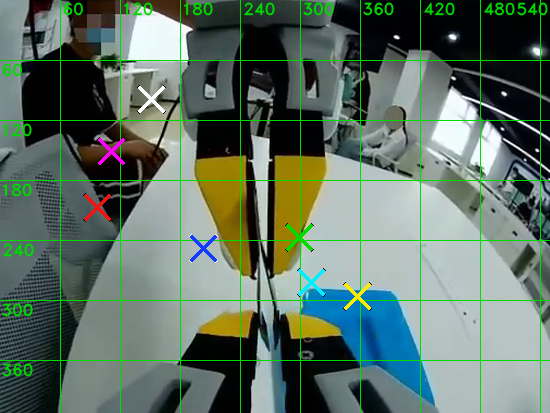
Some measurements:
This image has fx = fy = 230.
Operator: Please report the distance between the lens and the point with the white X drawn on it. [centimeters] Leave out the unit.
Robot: 342.0
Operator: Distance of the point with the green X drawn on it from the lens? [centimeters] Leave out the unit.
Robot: 8.8
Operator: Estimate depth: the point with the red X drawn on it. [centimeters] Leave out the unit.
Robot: 23.9
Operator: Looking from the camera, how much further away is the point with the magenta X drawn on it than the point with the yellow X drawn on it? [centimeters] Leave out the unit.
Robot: 34.4
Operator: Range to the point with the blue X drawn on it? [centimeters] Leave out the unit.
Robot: 30.2
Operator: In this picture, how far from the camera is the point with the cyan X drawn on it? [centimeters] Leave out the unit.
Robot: 30.1
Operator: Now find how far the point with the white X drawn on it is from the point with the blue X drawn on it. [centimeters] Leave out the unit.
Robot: 427.8
